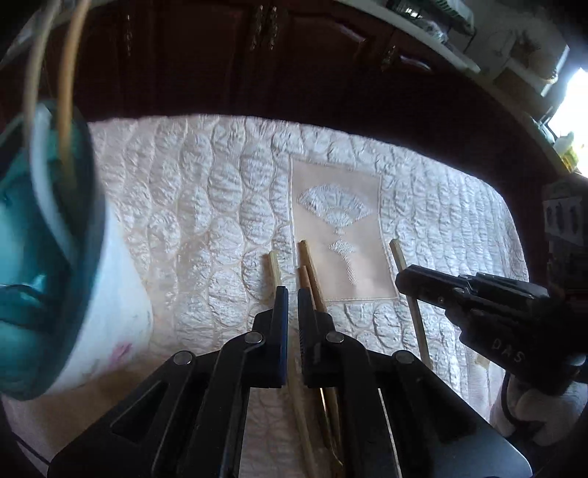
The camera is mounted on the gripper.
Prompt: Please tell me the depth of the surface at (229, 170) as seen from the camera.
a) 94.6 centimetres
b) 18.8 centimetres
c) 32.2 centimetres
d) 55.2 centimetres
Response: b

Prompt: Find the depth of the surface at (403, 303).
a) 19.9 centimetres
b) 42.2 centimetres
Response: a

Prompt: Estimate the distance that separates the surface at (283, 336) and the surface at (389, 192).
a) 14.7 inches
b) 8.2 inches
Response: b

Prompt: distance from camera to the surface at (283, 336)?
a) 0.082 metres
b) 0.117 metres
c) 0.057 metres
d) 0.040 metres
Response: a

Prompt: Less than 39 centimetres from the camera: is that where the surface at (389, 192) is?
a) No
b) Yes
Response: b

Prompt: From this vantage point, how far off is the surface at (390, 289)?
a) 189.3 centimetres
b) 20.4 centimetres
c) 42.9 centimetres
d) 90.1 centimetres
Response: b

